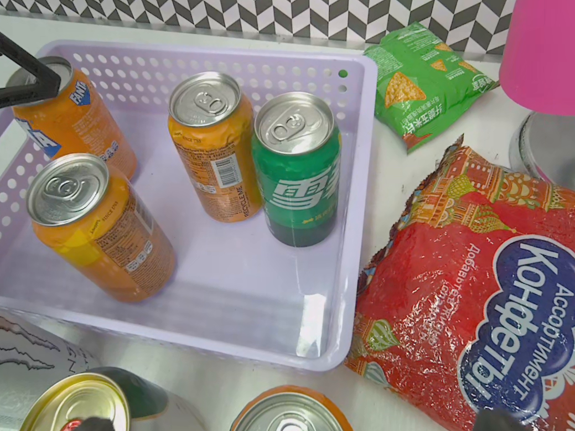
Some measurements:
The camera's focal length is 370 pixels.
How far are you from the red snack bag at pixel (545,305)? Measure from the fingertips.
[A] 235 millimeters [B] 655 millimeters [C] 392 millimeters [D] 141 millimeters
[A] 235 millimeters
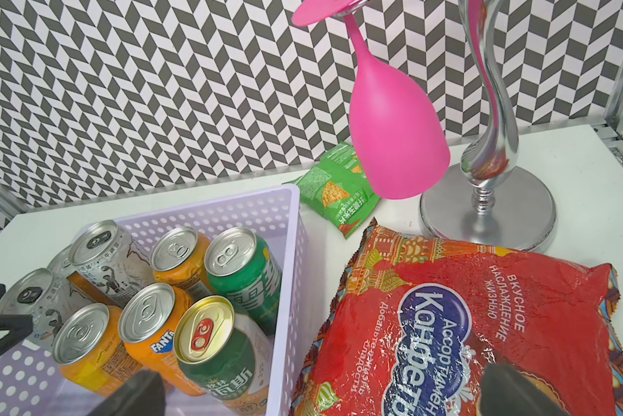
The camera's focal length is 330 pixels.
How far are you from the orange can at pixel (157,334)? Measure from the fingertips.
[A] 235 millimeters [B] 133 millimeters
[A] 235 millimeters
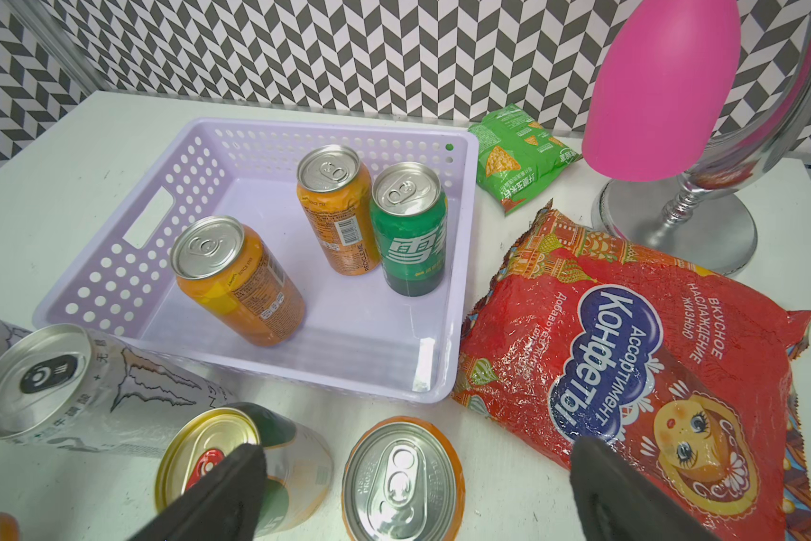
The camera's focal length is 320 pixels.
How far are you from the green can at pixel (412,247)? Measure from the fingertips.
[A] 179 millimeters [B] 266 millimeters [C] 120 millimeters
[A] 179 millimeters
